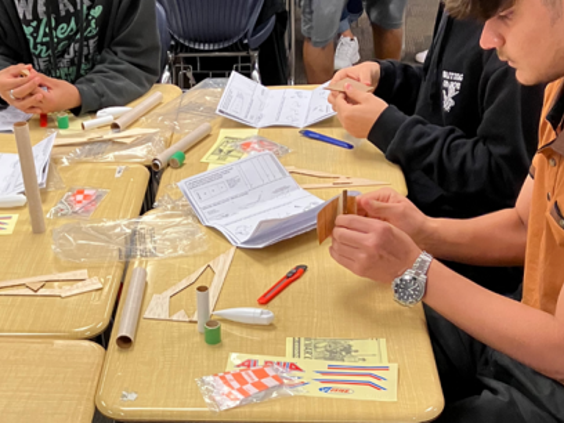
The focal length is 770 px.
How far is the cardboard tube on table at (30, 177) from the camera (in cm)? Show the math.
Edge pixels: (20, 122), (39, 234)
True span ≈ 21.2 cm
Span in pixels = √((39 − 20)² + (234 − 122)²) = 114 px
Distance = focal length × true span / span in pixels = 770 × 21.2 / 114 = 143.2 cm
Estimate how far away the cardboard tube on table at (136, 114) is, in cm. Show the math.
Edge pixels: (112, 130), (162, 94)
True span ≈ 15.3 cm
Span in pixels = √((162 − 112)² + (130 − 94)²) = 62 px
Distance = focal length × true span / span in pixels = 770 × 15.3 / 62 = 190.0 cm
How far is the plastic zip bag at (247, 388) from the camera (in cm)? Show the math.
Edge pixels: (203, 397), (295, 378)
True span ≈ 13.4 cm
Span in pixels = √((295 − 203)² + (397 − 378)²) = 94 px
Distance = focal length × true span / span in pixels = 770 × 13.4 / 94 = 109.8 cm
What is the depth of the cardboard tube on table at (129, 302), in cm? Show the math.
Edge pixels: (140, 266), (122, 348)
True span ≈ 13.6 cm
Span in pixels = √((140 − 122)² + (348 − 266)²) = 84 px
Distance = focal length × true span / span in pixels = 770 × 13.6 / 84 = 124.7 cm
